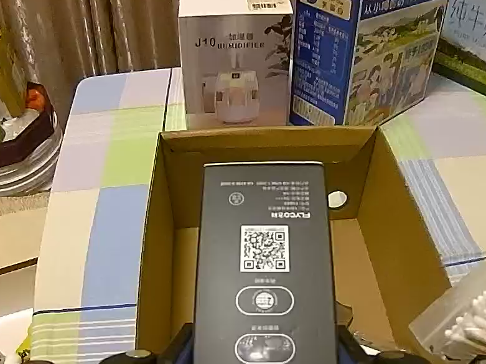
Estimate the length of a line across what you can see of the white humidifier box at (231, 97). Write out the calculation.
Real size ≈ 5.6 cm
Edges: (214, 97), (258, 97)
Apparent size = 258 − 214 = 44 px
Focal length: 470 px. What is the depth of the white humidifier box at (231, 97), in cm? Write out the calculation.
Depth = focal length × real size ÷ apparent size = 470 × 5.6 ÷ 44 = 59.8 cm
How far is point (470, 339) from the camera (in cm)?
19.4
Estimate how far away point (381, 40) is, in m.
0.527
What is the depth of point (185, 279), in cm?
46.0
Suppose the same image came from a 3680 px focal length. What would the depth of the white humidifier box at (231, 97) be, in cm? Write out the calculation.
Depth = focal length × real size ÷ apparent size = 3680 × 5.6 ÷ 44 = 468.4 cm
